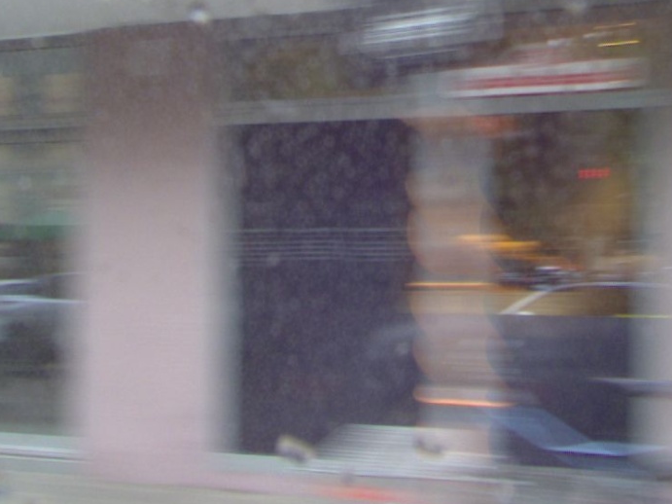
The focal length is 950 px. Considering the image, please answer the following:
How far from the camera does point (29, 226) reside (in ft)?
41.8

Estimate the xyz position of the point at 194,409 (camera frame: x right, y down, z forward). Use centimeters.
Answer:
(-92, 100, 632)

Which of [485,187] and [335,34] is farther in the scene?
[485,187]

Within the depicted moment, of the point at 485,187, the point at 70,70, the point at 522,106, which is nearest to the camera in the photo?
the point at 522,106

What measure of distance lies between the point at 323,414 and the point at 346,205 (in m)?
1.27

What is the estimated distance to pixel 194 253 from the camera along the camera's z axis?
20.9 feet

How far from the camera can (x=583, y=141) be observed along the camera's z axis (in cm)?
1203

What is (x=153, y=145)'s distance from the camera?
6473 millimetres

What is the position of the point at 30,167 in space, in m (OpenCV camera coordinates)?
(-4.01, -1.07, 12.74)

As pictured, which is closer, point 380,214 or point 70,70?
point 380,214

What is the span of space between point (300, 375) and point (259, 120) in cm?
160

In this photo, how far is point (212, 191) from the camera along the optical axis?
632 centimetres

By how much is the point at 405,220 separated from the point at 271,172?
93cm

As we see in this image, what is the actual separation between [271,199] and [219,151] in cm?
49

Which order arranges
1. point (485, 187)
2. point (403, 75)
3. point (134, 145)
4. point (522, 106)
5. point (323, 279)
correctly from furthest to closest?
1. point (485, 187)
2. point (134, 145)
3. point (323, 279)
4. point (522, 106)
5. point (403, 75)

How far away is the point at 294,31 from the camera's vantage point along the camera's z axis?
6.13 metres

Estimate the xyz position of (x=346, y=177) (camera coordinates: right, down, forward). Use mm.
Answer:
(70, -448, 6009)

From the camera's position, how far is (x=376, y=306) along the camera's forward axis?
19.5 ft

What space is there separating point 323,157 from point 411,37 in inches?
117

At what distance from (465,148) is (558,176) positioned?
29.5 ft

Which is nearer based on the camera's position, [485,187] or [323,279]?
[323,279]

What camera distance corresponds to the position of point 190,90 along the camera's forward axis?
638 cm

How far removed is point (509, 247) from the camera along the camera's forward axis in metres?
8.15
